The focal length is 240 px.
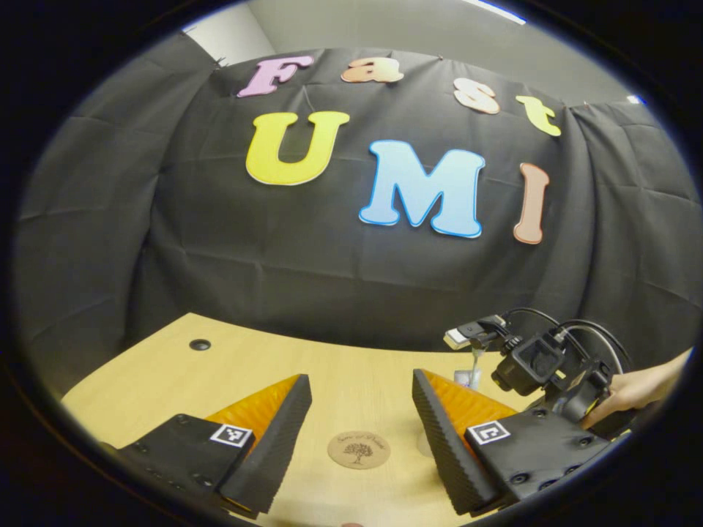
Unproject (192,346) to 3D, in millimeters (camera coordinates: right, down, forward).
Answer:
(-423, 245, 481)

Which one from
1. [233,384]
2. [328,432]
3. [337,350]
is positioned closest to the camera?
[328,432]

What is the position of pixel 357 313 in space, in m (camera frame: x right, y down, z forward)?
(0.021, 0.196, 0.789)

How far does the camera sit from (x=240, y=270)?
0.78 m

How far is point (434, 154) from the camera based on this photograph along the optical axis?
72.2cm

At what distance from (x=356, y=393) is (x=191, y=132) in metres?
1.27

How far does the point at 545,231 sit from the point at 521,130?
0.53m

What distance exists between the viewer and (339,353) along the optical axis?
622 mm

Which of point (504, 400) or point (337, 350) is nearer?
point (504, 400)

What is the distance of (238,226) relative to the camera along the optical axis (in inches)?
30.26

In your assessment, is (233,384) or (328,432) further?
(233,384)

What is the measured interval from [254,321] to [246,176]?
616 mm

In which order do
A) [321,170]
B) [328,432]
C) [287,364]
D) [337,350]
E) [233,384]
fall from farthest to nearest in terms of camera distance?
[321,170] → [337,350] → [287,364] → [233,384] → [328,432]

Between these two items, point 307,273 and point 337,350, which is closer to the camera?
point 337,350

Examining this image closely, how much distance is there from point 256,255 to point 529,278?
1.04 meters

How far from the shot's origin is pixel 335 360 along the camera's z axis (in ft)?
1.91

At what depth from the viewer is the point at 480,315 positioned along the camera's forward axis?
756 millimetres

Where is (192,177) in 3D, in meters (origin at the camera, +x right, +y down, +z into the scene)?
(-0.650, -0.400, 0.737)

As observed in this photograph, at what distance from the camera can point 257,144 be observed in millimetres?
745

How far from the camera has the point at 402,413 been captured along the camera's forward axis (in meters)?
0.39

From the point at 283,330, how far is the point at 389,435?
59.1 cm

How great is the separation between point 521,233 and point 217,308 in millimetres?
1215

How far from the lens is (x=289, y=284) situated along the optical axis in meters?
0.79
